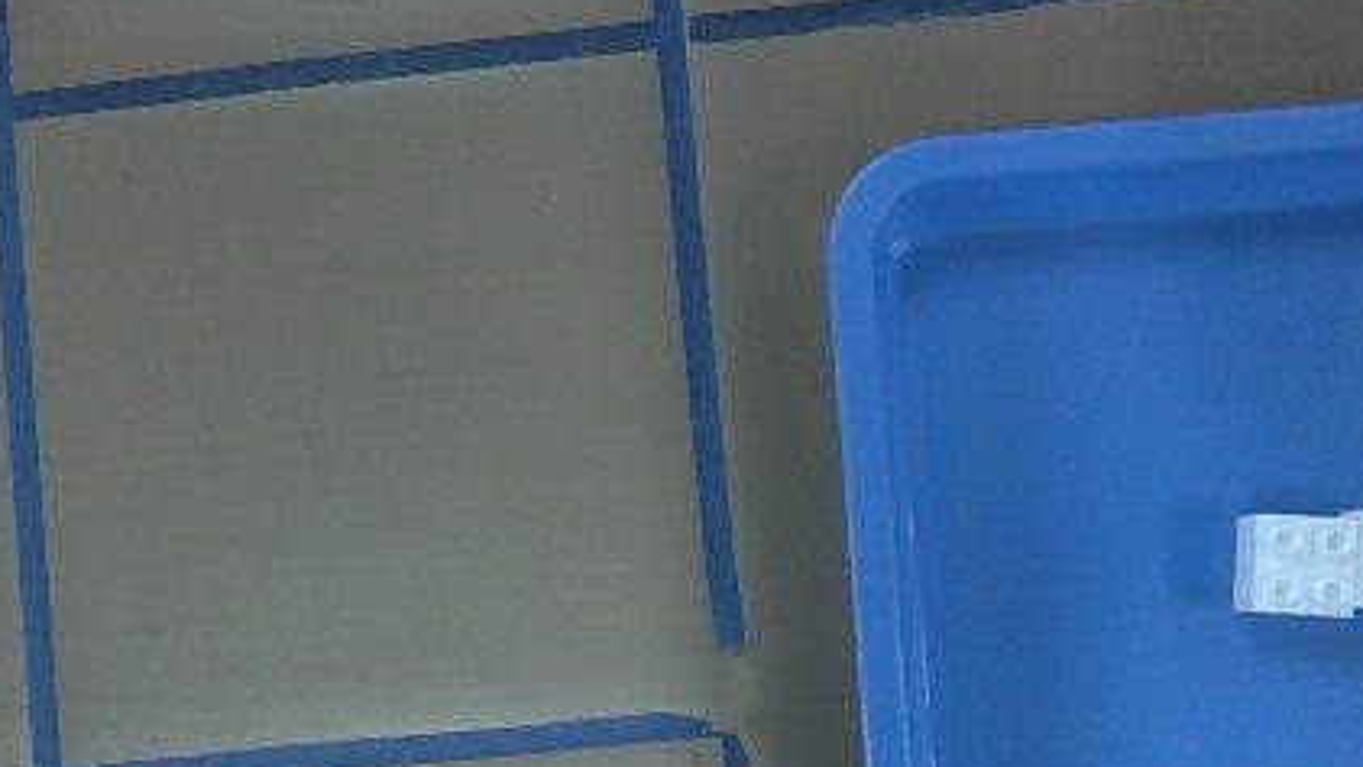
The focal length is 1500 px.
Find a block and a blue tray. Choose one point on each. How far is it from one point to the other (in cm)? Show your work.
Block: pixel (1293, 567), depth ≈ 48.5 cm
Blue tray: pixel (1134, 334), depth ≈ 50.9 cm
Offset in the image plane ≈ 9.0 cm
Depth offset = 50.9 − 48.5 = 2.4 cm
Distance = √(offset in the image plane² + depth offset²) = √(9.0² + 2.4²) = 9.3 cm
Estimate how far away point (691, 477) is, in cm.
51.6
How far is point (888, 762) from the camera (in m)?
0.475
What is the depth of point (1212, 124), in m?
0.479
